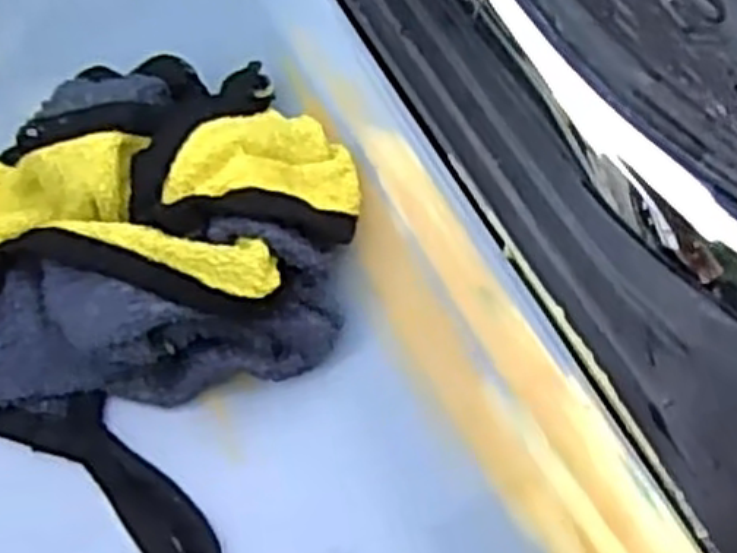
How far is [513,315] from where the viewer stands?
258 millimetres

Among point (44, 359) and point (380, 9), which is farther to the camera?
point (380, 9)

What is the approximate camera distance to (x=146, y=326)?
243mm

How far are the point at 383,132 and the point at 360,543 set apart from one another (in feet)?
0.35

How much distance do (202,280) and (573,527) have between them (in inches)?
4.17

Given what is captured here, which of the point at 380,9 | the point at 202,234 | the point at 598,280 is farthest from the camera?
the point at 380,9

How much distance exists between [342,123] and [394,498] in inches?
3.87

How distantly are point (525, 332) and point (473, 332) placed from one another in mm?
13

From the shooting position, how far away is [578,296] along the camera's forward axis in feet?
0.87

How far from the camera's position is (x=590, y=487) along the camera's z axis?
0.816 ft

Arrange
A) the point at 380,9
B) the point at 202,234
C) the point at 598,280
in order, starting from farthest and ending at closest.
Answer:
1. the point at 380,9
2. the point at 598,280
3. the point at 202,234

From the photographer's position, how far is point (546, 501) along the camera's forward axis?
25.0cm

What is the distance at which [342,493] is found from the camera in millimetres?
263

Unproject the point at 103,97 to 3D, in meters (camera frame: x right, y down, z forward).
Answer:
(-0.067, -0.045, 0.257)

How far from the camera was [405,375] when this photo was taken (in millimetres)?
263

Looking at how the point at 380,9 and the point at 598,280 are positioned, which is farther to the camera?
the point at 380,9

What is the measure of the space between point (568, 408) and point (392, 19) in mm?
120

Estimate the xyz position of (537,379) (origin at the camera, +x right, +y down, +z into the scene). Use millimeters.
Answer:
(41, 25, 254)

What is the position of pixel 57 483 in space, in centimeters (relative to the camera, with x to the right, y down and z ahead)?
(-8.0, 5.3, 26.8)

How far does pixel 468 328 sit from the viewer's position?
0.26 m

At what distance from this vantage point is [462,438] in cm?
25.8

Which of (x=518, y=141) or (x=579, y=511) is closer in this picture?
(x=579, y=511)
